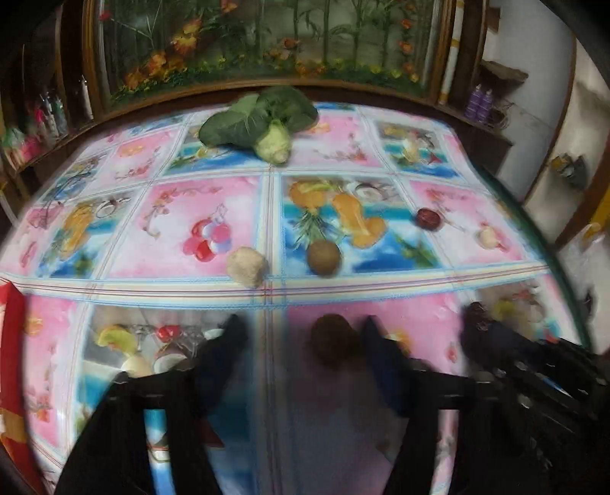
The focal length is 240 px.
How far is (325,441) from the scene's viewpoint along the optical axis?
0.287 feet

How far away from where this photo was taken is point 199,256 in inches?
6.15

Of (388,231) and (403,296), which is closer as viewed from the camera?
(403,296)

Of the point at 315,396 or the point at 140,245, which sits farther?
the point at 140,245

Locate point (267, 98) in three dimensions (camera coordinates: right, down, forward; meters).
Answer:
(-0.039, -0.181, 0.220)

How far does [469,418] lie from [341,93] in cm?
113.3

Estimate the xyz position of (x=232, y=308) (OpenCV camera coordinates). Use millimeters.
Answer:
(-41, 30, 132)

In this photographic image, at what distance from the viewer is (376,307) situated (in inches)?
5.43

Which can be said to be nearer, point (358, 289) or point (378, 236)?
point (358, 289)

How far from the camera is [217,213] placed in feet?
0.61

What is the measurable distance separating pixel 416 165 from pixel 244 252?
0.877ft

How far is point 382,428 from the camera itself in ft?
0.30

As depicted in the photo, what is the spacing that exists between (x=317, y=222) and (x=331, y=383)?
120mm

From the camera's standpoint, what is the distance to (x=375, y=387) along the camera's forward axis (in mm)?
106

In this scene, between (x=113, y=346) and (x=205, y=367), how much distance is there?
90 mm

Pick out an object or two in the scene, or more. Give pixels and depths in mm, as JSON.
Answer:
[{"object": "leafy green vegetable", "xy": [263, 122], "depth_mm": 216}, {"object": "round brown fruit", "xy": [333, 340], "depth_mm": 108}, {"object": "small pale fruit", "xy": [487, 236], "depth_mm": 177}, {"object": "pale lumpy fruit", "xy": [247, 265], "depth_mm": 134}]

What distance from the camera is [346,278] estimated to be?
0.15m

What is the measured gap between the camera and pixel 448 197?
0.23m
